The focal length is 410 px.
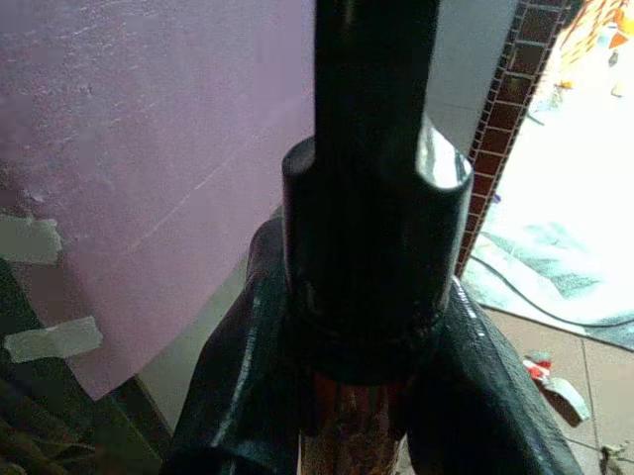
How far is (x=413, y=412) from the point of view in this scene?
0.069 m

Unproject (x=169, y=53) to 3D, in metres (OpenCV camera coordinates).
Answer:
(-0.113, -0.136, 0.303)

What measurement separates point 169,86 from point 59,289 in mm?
166

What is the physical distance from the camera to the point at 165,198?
0.335 metres

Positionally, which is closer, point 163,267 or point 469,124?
point 163,267

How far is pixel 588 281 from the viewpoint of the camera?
109.4 centimetres

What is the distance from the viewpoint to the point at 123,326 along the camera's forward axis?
0.325 m

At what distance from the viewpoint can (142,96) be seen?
28.7 cm

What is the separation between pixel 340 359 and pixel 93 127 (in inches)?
10.27

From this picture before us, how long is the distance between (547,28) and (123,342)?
0.711 meters

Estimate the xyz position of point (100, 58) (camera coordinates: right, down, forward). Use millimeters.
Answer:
(-137, -110, 251)

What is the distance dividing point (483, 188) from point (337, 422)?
0.835 metres

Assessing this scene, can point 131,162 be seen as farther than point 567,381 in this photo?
No

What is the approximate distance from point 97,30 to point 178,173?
12.3cm

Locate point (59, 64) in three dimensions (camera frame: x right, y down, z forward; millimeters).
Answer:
(-148, -97, 229)

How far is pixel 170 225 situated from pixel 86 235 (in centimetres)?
8.3

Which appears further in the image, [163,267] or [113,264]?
[163,267]

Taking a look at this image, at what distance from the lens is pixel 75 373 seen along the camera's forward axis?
0.317 m

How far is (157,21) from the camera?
0.285 metres

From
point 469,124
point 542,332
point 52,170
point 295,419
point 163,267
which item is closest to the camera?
point 295,419

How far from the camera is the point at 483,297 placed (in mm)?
1044

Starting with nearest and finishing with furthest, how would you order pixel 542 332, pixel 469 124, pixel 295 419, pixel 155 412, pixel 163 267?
pixel 295 419 < pixel 163 267 < pixel 155 412 < pixel 469 124 < pixel 542 332

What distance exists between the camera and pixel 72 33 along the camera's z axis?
0.760 feet
